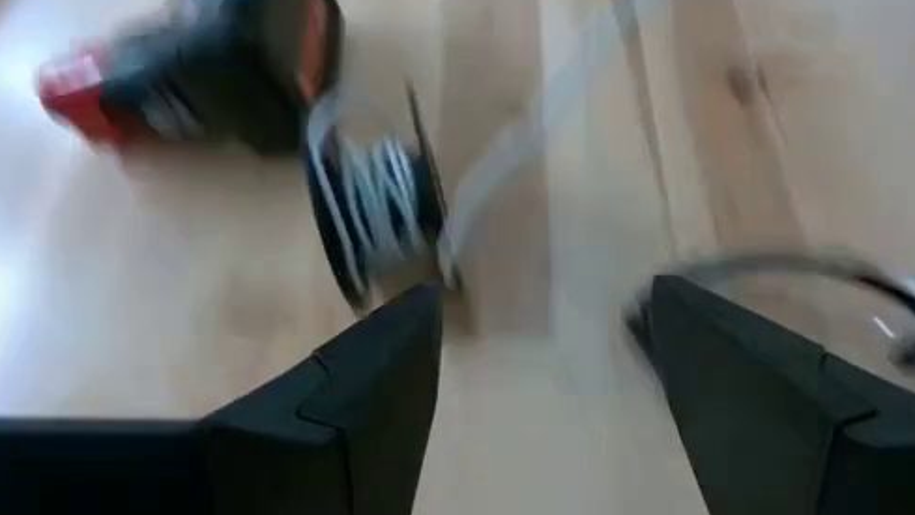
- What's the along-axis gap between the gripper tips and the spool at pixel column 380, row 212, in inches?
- 3.0in from the fingertips.
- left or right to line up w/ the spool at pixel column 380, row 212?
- I'd say left.
